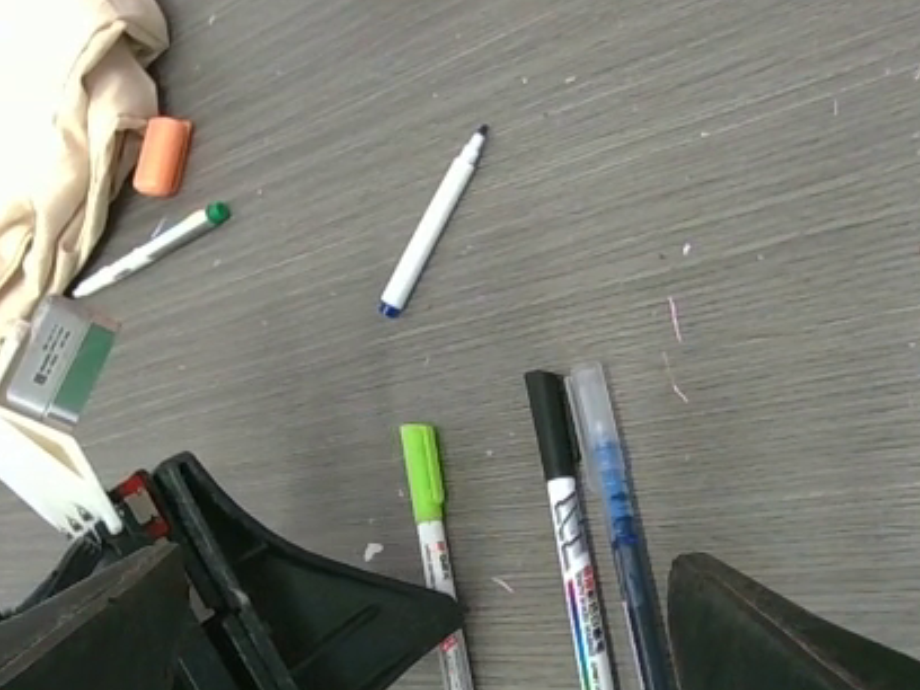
[request] Which side of the frame, right or left, would you cut away to lose the green-ended pen at (420, 447) while keeping the blue pen at (587, 379)?
[reply] left
[request] Imagine showing someone this image flipped left-to-right; which object would they see farther right, the green-ended pen at (420, 447) or the blue pen at (587, 379)?
[reply] the green-ended pen
